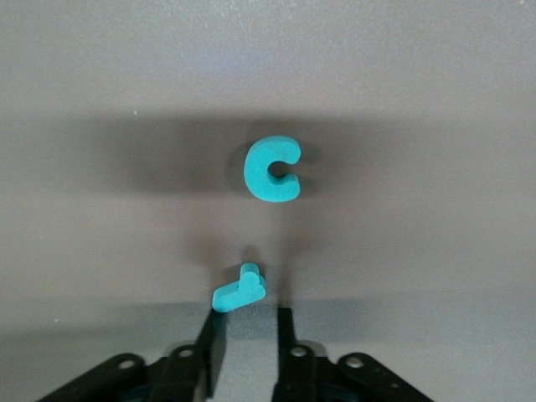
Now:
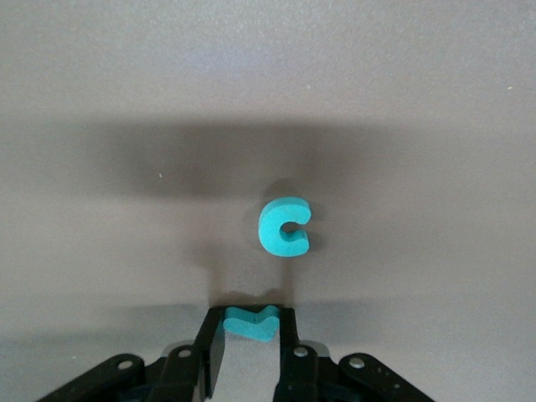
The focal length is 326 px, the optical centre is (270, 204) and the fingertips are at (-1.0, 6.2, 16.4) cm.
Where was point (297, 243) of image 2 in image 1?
[287, 186]
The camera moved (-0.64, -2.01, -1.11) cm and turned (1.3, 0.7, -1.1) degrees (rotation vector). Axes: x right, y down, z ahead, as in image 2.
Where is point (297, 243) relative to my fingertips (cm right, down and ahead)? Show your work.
Match in image 1: (287, 186)
Lens distortion: small
Without the rotation = (287, 186) rotated by (-1.3, -0.7, 1.1) degrees = (283, 194)
Disparity in y = 194 - 243 = -49 px
Pixels from centre = 194 - 204 = -10 px
Depth = (focal length * move down - pixels from centre * move ahead) / disparity = (326 * (-2.01) - (-10) * (-1.11)) / (-49) = (-655.26 - 11.1) / (-49) = -666.36 / (-49) = 13.6 cm
Right of the camera = (x - centre x) * depth / focal length = (297 - 270) * 13.6 / 326 = 1.1 cm
Down from the camera = (y - centre y) * depth / focal length = (243 - 204) * 13.6 / 326 = 1.6 cm
Offset = (right, down, depth) - fingertips = (1.1, 1.6, 13.6) - (-1.0, 6.2, 16.4) = (2.1, -4.6, -2.8) cm
Would the fingertips close on that exact spot? no
